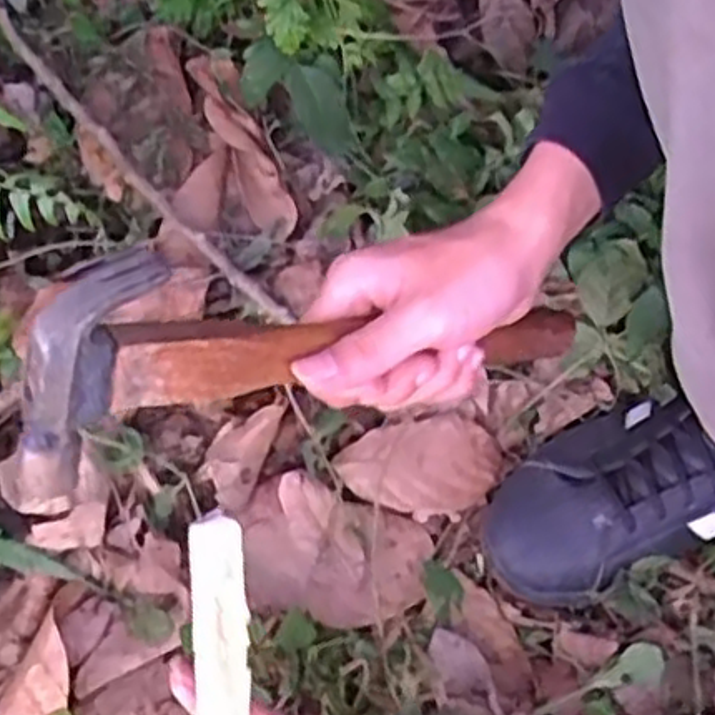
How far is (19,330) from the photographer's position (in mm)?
588

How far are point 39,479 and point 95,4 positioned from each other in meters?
0.448

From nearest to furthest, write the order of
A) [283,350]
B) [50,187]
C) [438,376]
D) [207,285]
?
[283,350], [438,376], [50,187], [207,285]

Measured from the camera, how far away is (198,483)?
0.608 meters

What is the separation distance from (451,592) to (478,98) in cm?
31.8

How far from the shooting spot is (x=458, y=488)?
60.4 centimetres

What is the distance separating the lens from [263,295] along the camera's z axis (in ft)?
2.046

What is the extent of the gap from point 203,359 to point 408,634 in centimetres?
24.3

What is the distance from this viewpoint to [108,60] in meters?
0.650

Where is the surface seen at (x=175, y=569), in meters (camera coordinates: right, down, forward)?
(-0.108, 0.125, 0.596)

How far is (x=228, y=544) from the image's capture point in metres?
0.401

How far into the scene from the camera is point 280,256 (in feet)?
2.113

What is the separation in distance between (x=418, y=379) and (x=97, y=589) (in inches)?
9.87

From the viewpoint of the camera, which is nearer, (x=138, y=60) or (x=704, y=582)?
(x=704, y=582)

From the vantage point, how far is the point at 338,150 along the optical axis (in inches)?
26.18

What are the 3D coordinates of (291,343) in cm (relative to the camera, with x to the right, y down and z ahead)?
(-2.7, -0.6, 41.2)

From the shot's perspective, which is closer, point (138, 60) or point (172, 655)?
point (172, 655)

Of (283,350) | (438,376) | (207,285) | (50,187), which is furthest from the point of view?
(207,285)

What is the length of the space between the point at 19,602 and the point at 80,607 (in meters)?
0.035

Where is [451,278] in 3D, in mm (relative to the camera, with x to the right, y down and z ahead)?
(40, -33, 418)

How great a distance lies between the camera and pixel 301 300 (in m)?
0.624

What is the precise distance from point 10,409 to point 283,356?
0.842 feet

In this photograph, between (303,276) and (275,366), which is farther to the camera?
(303,276)
